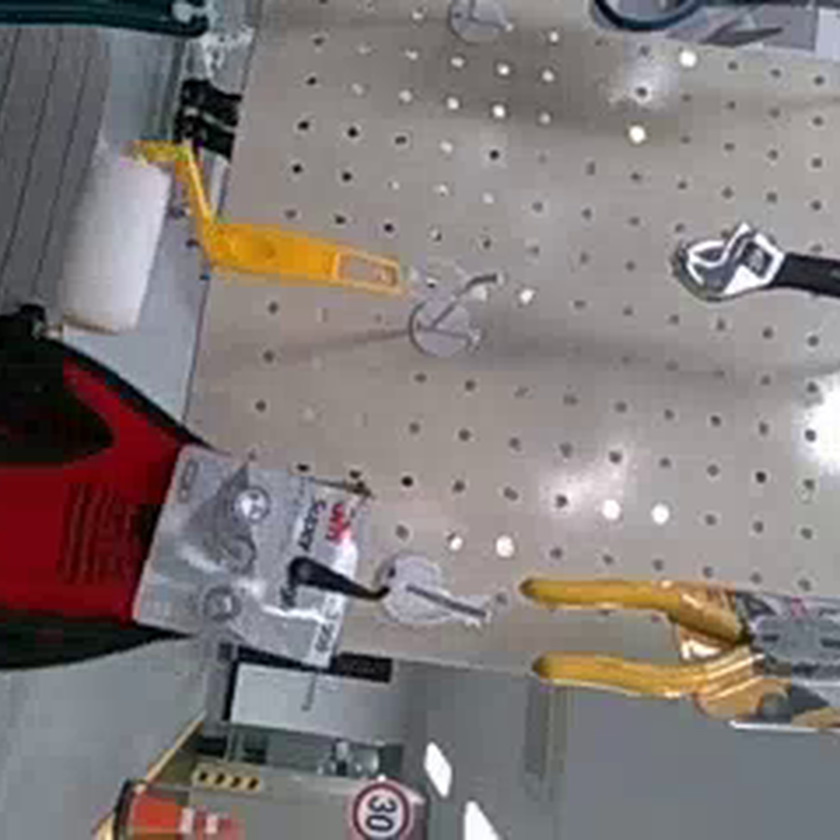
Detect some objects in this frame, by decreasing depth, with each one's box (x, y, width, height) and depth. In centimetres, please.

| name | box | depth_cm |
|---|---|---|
| metal pegboard hook | [410, 273, 94, 84] | 43.2 |
| yellow handled paint roller | [133, 140, 273, 158] | 34.6 |

